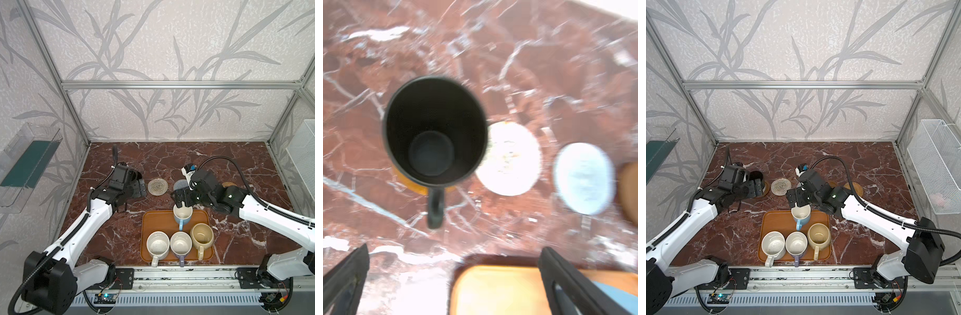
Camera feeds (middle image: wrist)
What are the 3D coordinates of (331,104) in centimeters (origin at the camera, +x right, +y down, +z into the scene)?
(-19.9, -6.7, 20.9)

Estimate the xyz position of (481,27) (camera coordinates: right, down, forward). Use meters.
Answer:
(0.000, -0.210, 0.309)

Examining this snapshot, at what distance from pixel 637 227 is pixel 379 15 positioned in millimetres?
524

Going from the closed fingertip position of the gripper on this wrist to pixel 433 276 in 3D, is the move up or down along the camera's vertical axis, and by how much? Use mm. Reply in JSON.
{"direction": "down", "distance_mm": 90}

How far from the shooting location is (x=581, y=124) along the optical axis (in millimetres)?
341

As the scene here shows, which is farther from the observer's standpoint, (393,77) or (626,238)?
(626,238)

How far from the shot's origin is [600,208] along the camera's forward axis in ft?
1.031

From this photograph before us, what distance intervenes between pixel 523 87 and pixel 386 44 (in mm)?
227

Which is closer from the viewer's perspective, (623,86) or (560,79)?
(560,79)

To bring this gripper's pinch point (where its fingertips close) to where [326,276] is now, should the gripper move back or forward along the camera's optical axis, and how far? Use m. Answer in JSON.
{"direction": "back", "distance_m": 0.030}

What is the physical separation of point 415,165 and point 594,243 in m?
0.297

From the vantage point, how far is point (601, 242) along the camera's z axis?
0.311 meters

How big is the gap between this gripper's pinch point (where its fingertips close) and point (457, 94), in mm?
126

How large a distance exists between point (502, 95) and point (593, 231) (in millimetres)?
248

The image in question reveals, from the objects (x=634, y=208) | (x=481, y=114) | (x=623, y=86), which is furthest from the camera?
(x=623, y=86)

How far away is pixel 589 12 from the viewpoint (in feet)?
1.319

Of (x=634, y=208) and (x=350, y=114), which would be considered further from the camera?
(x=634, y=208)

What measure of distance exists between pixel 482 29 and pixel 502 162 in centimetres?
22.0

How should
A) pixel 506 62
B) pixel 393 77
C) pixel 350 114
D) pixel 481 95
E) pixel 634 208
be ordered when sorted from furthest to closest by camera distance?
1. pixel 634 208
2. pixel 506 62
3. pixel 481 95
4. pixel 393 77
5. pixel 350 114

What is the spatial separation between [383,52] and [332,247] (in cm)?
25.4

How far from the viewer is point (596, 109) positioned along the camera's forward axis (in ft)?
1.177

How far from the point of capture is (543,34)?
351 mm

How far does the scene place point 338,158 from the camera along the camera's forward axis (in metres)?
0.202

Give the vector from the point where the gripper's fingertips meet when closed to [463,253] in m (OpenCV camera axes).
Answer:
(-0.009, 0.068, 0.142)

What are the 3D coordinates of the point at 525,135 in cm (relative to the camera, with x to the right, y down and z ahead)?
(6.7, -3.3, 29.1)

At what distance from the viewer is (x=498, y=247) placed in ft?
0.832

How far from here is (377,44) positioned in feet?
0.797
